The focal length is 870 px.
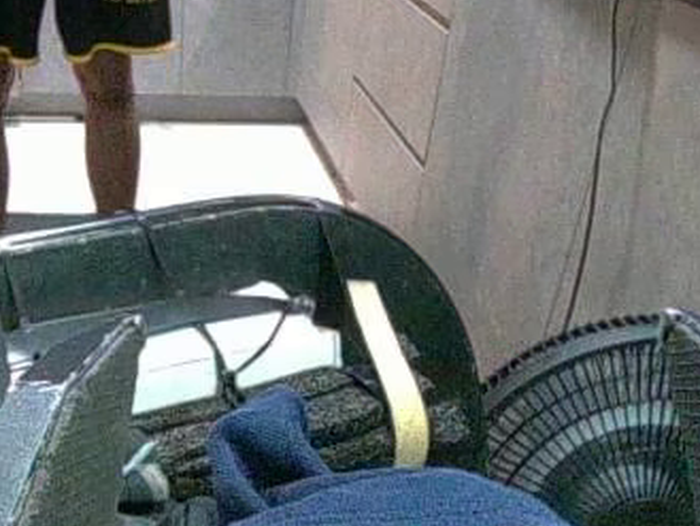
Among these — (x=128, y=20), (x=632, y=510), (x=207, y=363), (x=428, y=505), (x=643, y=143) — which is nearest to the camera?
(x=428, y=505)

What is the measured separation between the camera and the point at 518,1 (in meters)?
1.11

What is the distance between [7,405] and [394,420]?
298 millimetres

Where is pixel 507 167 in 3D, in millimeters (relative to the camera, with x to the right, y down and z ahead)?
(210, -127, 1148)

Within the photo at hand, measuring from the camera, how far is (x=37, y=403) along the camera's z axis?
8.5 cm

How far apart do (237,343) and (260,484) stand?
0.12 metres

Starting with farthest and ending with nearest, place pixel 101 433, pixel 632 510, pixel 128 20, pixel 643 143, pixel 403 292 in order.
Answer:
pixel 128 20 → pixel 643 143 → pixel 632 510 → pixel 403 292 → pixel 101 433

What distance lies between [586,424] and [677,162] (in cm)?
32.8

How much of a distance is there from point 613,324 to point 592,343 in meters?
0.03

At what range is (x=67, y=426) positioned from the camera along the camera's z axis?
83 mm

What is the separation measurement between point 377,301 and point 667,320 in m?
0.30

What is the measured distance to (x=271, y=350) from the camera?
0.38m

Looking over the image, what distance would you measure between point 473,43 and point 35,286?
3.226ft

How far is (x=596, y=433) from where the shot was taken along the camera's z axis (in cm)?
62.7

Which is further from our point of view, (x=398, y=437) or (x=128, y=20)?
(x=128, y=20)

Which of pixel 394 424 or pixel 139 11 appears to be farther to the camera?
pixel 139 11

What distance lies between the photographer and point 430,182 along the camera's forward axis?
4.543 ft

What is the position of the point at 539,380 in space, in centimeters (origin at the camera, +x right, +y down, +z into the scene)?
(13.2, 8.1, 60.8)

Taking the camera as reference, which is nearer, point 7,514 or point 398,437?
point 7,514

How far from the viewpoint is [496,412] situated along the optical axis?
60.5cm

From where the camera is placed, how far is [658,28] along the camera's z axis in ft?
2.79

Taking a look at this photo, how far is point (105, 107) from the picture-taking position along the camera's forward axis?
4.086 ft

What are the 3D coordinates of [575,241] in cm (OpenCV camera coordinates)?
(26.1, -2.5, 100.4)
